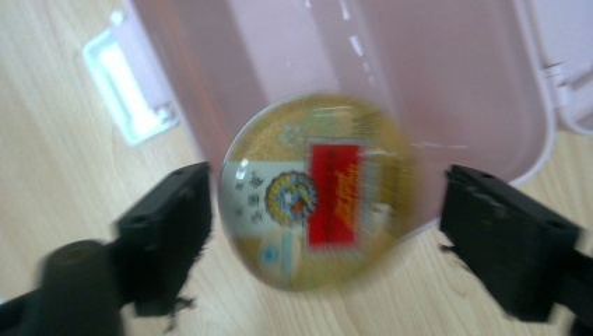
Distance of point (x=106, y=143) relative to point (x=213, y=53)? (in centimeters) 10
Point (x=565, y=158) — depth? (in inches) 12
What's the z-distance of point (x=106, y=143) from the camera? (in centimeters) 23
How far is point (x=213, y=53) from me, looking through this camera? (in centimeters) 23
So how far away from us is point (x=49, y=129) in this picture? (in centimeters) 22
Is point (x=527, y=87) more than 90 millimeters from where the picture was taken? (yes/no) yes
